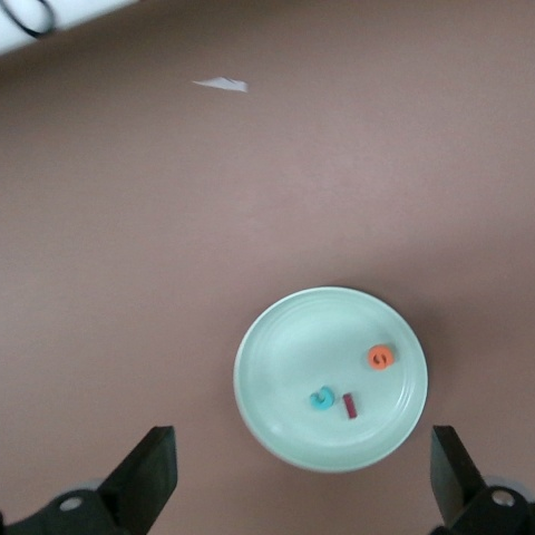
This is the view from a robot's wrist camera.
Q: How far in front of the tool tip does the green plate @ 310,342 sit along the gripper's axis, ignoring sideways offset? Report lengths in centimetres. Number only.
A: 29.2
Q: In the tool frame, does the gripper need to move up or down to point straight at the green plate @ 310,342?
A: down
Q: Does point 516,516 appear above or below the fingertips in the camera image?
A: below
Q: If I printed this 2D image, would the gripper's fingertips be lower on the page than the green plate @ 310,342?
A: yes
